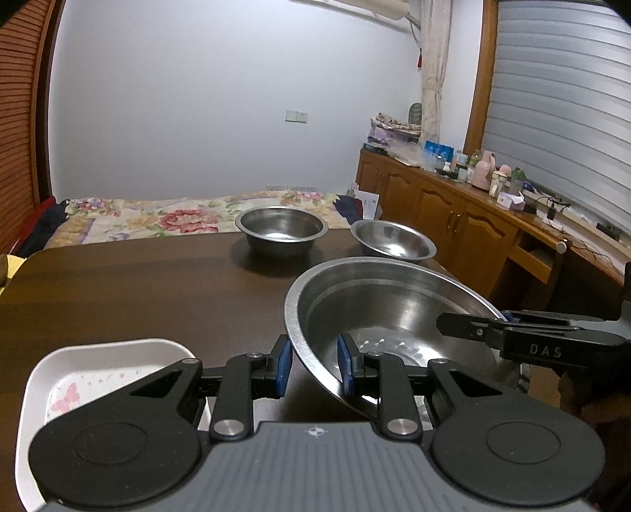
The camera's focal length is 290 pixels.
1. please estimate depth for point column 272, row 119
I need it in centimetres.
Approx. 194.0 cm.
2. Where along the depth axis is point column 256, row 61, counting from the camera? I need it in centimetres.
Approx. 164.3 cm.
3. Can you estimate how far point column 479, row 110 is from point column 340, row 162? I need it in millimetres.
Approx. 1204 mm.
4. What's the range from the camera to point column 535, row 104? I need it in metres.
Approx. 1.212 m.
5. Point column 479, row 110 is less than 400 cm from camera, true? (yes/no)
Yes.
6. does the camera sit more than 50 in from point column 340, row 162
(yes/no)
Yes.
